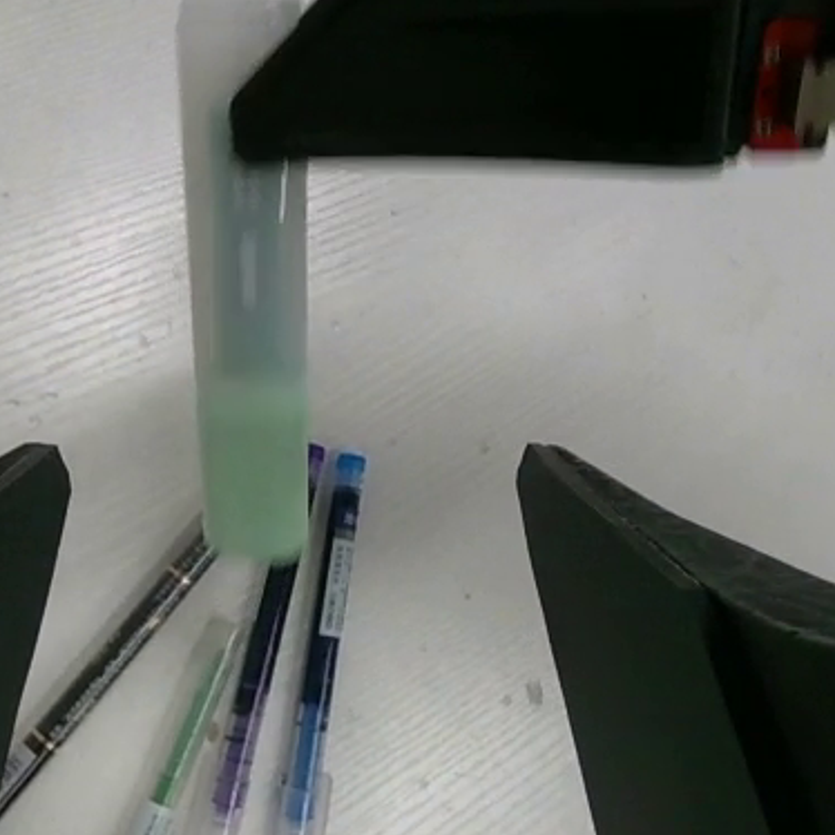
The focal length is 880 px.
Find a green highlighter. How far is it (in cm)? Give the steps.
Pixel: (244, 206)
Edge pixels: (191, 278), (305, 275)
Size in the image = √((305 − 191)² + (278 − 275)²) = 114 px
Physical size ≈ 2.1 cm
Depth = focal length × physical size / size in the image = 880 × 2.1 / 114 = 16.2 cm
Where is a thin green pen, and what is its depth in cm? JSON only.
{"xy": [219, 648], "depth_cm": 26.4}
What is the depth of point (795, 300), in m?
0.367
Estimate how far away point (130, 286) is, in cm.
28.2
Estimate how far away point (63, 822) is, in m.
0.241
